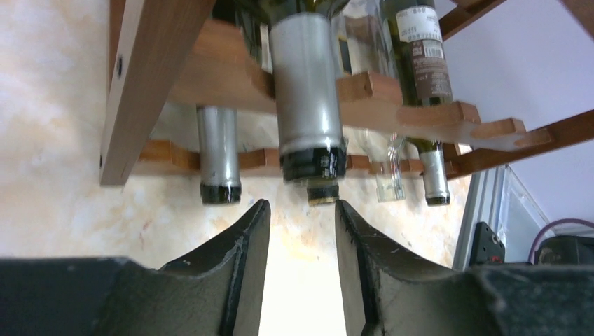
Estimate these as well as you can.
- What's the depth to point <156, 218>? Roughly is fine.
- 9 in, roughly.
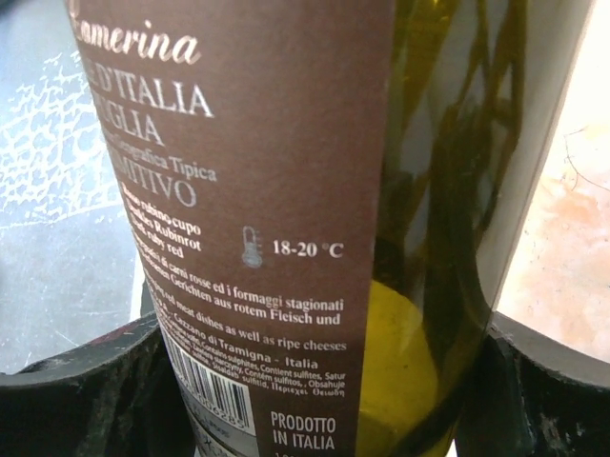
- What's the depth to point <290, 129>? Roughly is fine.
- 2 in, roughly.
